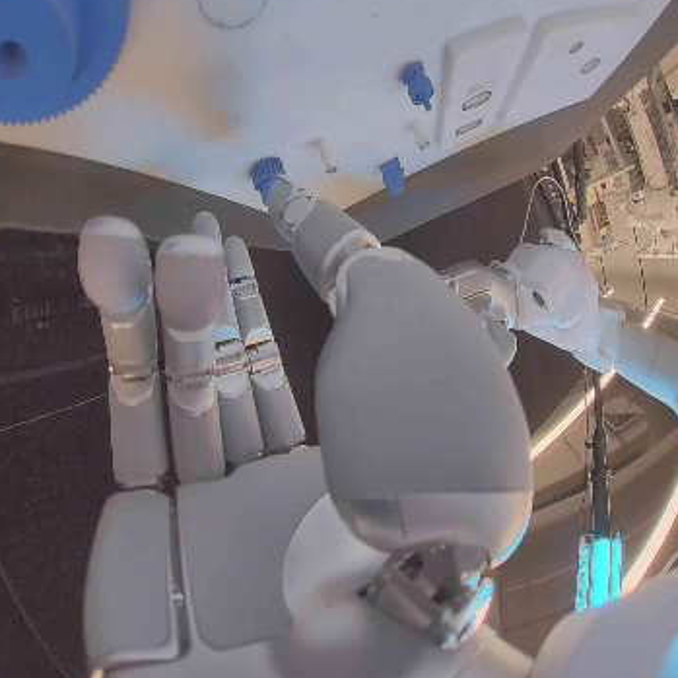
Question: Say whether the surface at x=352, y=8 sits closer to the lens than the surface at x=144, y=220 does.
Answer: Yes

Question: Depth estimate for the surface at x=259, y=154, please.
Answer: 137 mm

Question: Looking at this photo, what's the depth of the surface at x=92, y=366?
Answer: 433 mm

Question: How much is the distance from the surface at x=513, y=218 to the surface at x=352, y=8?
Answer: 740 mm

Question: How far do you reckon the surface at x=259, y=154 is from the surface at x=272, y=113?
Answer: 32 mm

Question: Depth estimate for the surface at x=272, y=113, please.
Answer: 109 mm

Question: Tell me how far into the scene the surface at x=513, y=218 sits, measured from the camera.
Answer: 605 mm

